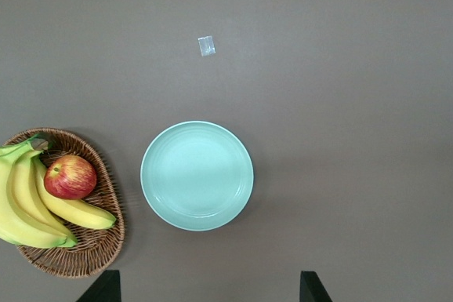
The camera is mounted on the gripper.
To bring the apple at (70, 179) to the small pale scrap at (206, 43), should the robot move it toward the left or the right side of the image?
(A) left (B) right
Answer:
B
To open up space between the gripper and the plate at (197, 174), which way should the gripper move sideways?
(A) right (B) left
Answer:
A
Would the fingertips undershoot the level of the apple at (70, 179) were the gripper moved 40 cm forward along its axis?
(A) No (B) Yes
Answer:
A
